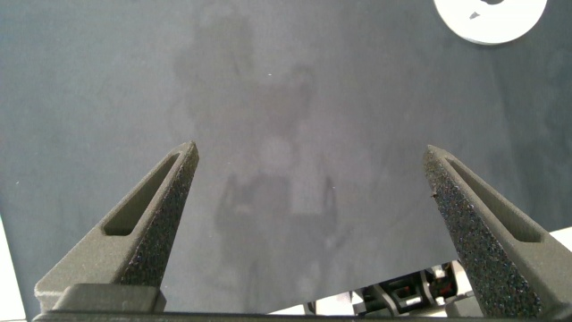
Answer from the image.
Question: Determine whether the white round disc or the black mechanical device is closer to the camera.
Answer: the black mechanical device

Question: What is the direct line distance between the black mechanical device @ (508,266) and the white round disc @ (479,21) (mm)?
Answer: about 371 millimetres

